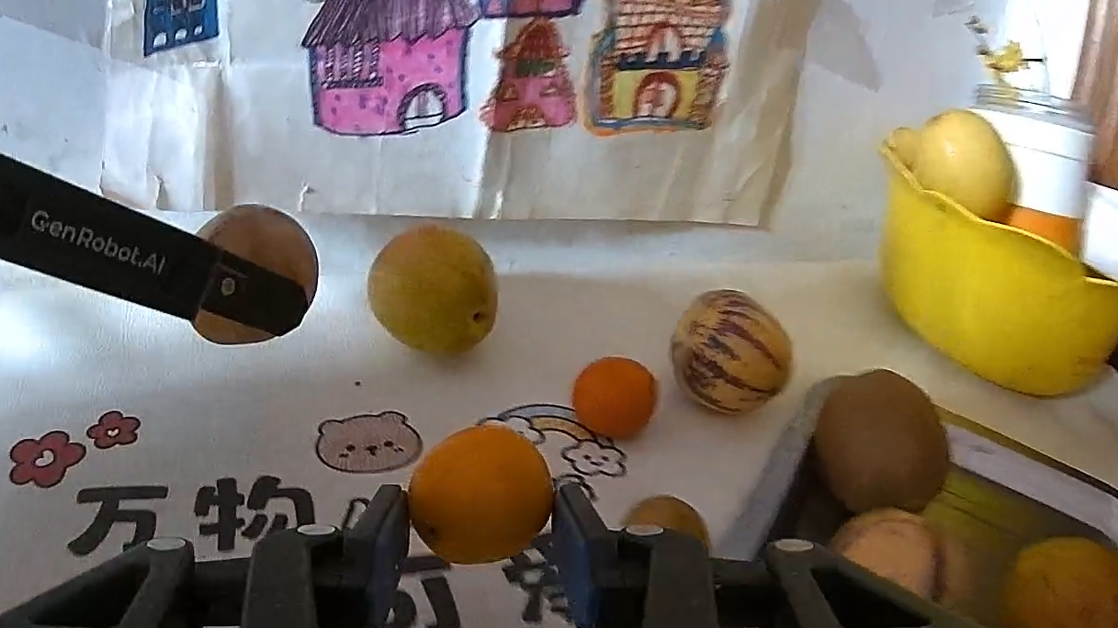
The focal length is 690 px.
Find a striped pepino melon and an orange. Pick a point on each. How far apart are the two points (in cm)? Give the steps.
Striped pepino melon: pixel (729, 348), depth ≈ 25.5 cm
Orange: pixel (479, 493), depth ≈ 13.4 cm
Gap in the image plane ≈ 10.1 cm
Depth gap = 25.5 - 13.4 = 12.1 cm
Total distance = sqrt(gap in the image plane^2 + depth gap^2) = sqrt(10.1^2 + 12.1^2) = 15.8 cm
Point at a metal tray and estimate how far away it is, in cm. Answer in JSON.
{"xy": [1005, 498], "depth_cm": 23.4}
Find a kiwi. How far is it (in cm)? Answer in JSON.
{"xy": [883, 452], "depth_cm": 21.2}
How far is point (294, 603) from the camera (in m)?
0.074
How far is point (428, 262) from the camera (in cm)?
27.3
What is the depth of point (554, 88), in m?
0.320
